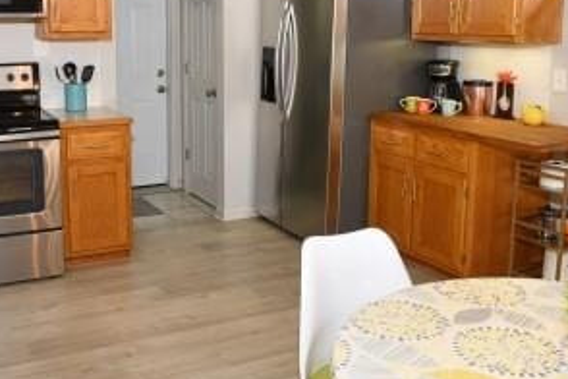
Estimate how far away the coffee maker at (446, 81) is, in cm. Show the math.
Endpoints: (437, 58), (437, 104)
Physical size ≈ 29.7 cm
Size in the image = 104 − 58 = 46 px
Focal length ≈ 660 px
Depth = focal length × physical size ÷ size in the image = 660 × 29.7 ÷ 46 = 426.1 cm
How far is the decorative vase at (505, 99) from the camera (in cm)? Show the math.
Endpoints: (505, 81), (504, 119)
Physical size ≈ 22.8 cm
Size in the image = √((505 − 504)² + (119 − 81)²) = 38 px
Depth = focal length × physical size ÷ size in the image = 660 × 22.8 ÷ 38 = 396.0 cm
